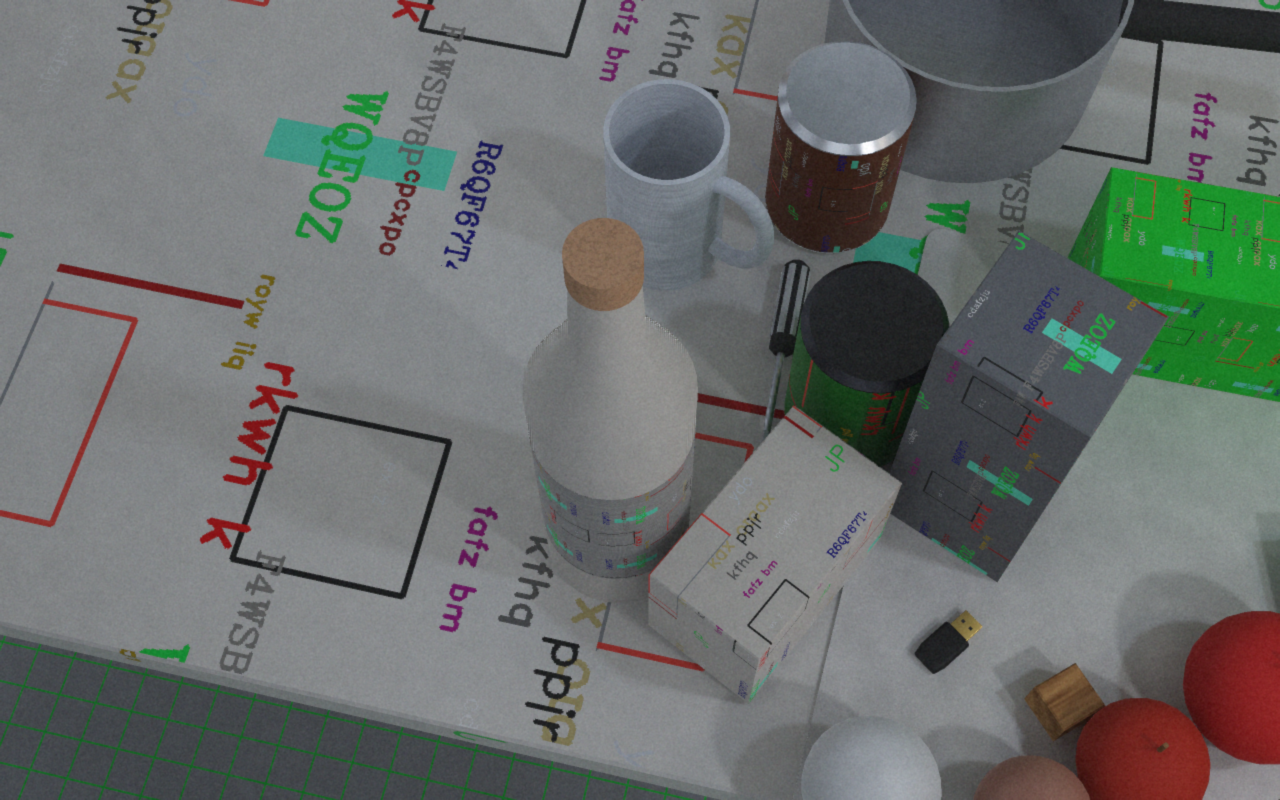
<question>depth of the box at (770, 552)
Measure in centimeters. Leave out the unit.</question>
<answer>74.6</answer>
<question>distance camera the can at (865, 353)
Measure in centimeters. Leave out the unit.</question>
<answer>76.3</answer>
<question>Which is the closer of the two, point (51, 724) or the bottle at (610, 421)?</question>
<answer>bottle at (610, 421)</answer>
<question>Of point (652, 794) and point (324, 659), which is a longer way from the camera?</question>
<answer>point (652, 794)</answer>
